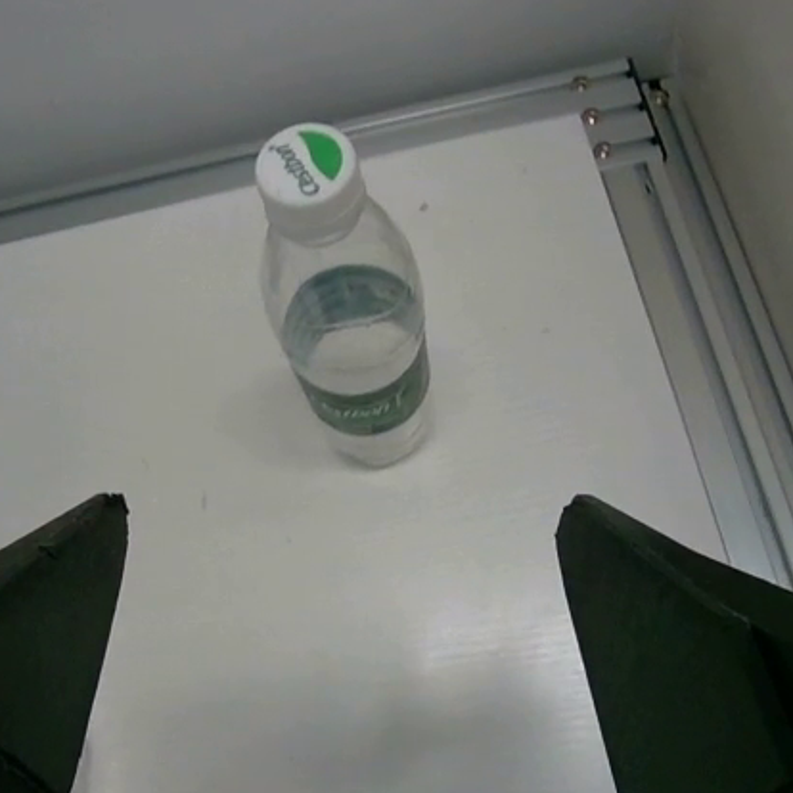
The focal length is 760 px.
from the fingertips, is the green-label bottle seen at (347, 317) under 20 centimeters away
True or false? true
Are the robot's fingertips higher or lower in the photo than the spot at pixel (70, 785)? higher
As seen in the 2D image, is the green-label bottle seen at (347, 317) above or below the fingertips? above
